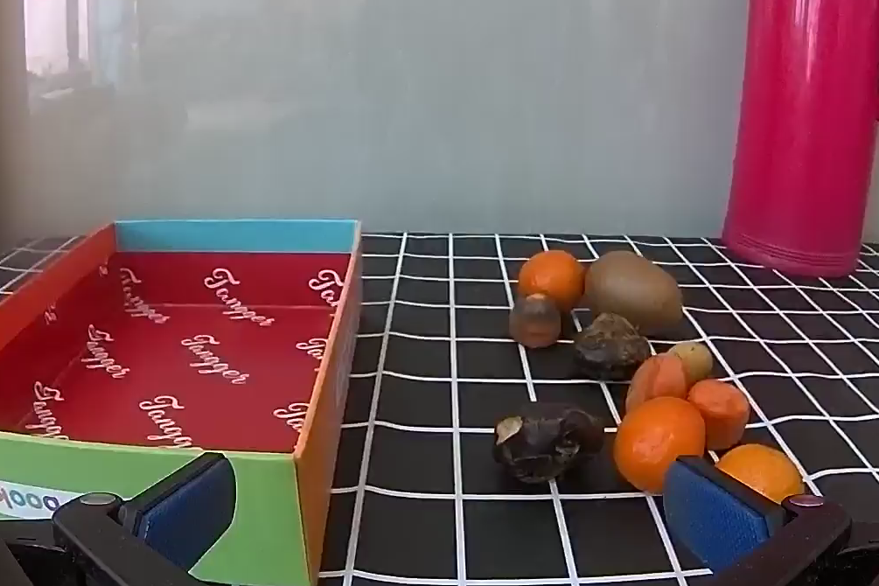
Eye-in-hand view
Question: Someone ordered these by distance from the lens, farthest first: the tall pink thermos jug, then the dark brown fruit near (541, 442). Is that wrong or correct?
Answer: correct

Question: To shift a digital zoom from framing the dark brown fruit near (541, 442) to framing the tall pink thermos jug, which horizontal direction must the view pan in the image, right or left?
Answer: right

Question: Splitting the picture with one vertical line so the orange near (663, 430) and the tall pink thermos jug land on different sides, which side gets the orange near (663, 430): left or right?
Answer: left

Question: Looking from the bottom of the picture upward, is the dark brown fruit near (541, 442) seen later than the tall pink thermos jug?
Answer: no

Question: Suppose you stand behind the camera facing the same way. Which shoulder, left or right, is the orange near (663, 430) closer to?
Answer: right

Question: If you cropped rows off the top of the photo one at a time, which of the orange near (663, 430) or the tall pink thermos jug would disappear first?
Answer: the tall pink thermos jug

